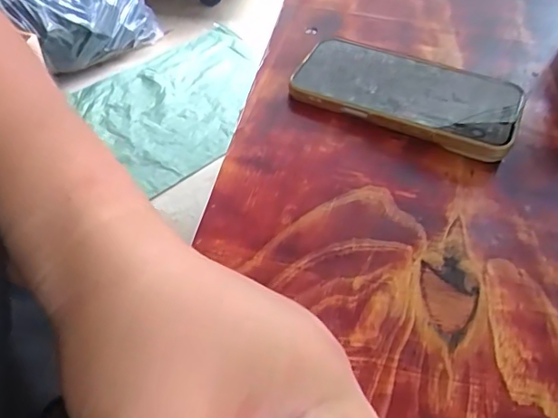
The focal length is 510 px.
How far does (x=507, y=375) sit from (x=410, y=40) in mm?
282

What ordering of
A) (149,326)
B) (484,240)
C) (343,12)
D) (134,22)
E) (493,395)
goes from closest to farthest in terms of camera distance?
(149,326)
(493,395)
(484,240)
(343,12)
(134,22)

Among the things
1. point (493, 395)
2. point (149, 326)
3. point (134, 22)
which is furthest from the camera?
point (134, 22)

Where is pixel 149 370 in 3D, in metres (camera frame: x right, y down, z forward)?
(-0.033, 0.041, 0.131)

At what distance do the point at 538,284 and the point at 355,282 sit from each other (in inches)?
3.75

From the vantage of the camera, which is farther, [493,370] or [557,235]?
[557,235]

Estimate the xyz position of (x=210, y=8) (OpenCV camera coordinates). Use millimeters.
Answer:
(-231, -677, 1734)

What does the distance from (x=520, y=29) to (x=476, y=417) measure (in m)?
0.34

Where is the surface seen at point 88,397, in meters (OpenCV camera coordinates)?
(-0.049, 0.049, 0.133)

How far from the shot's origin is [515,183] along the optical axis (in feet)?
1.03

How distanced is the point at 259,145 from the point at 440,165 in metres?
0.11

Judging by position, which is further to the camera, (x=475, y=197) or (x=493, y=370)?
(x=475, y=197)

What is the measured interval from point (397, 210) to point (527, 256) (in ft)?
0.24

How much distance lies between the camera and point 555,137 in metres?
0.34

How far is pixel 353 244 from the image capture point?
276 millimetres

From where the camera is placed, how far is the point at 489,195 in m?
0.31

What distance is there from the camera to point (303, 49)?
388 millimetres

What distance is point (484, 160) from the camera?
321mm

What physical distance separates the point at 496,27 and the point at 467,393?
33.3 centimetres

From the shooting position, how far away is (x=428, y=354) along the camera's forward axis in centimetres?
23.9

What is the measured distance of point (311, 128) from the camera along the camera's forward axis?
34.0cm

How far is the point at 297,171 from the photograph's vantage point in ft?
1.01

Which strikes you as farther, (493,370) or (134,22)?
(134,22)
